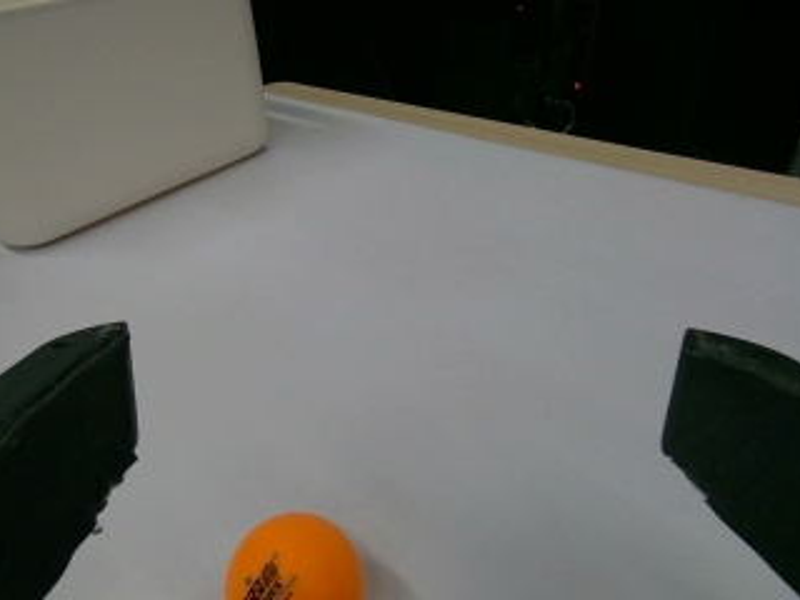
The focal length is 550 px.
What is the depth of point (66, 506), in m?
0.07
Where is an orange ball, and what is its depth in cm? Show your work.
Position in the image: (296, 561)
Edges: (233, 556), (358, 556)
Size in pixels = 358 - 233 = 125 px
True size: about 3.6 cm
Distance = focal length * true size / size in pixels = 550 * 3.6 / 125 = 15.8 cm
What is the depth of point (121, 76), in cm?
37.2
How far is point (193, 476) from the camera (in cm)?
21.7
